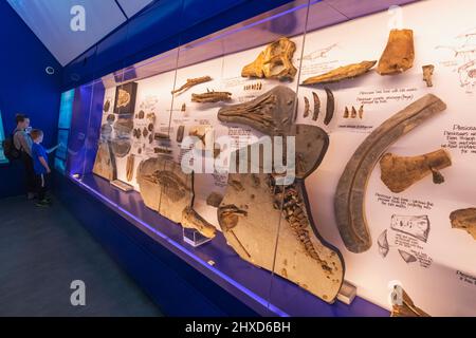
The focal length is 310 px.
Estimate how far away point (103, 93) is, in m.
3.754
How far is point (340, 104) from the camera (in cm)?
158.3
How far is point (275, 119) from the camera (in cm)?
173.6
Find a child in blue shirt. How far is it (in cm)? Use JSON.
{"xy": [40, 167], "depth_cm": 438.7}
